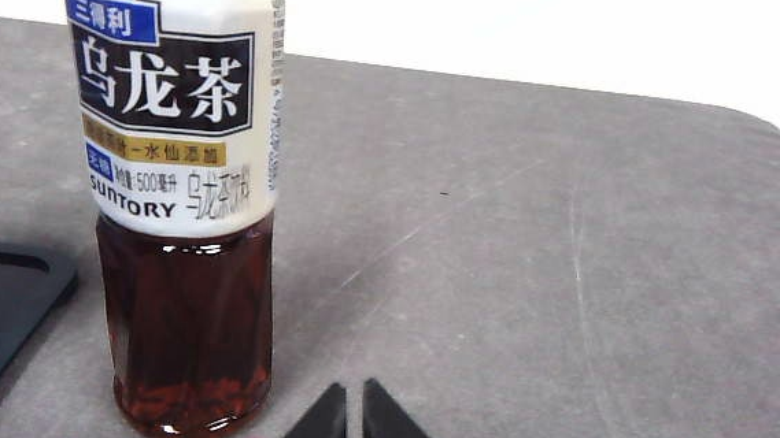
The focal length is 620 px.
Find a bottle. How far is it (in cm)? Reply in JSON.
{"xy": [174, 10], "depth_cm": 15.3}
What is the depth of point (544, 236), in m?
0.411
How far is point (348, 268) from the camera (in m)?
0.354
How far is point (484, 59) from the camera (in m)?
0.667
